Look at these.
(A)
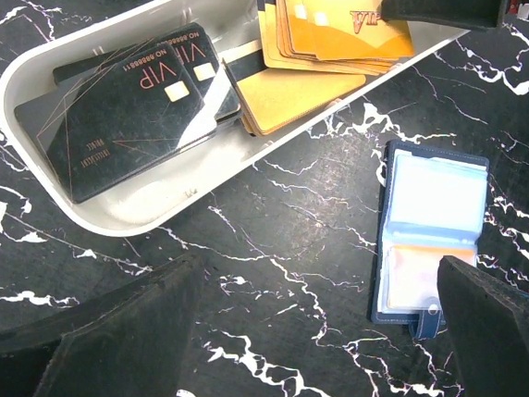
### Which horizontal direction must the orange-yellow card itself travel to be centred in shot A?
left

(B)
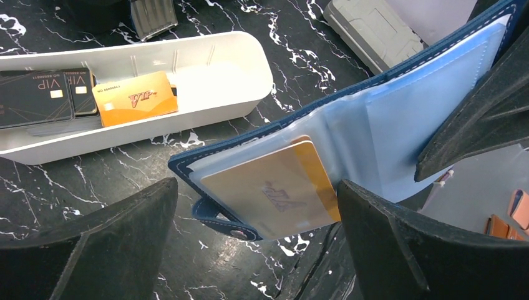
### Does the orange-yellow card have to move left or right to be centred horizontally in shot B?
right

